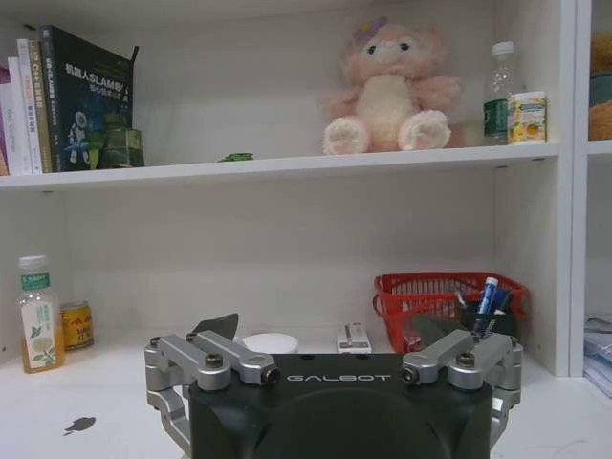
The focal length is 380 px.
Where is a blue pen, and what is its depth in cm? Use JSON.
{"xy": [486, 293], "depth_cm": 58.4}
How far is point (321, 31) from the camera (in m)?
0.775
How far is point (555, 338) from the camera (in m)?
0.560
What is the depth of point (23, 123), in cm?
66.9
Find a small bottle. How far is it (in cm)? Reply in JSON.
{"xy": [39, 315], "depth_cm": 65.7}
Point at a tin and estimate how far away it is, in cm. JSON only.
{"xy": [75, 324], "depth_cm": 74.2}
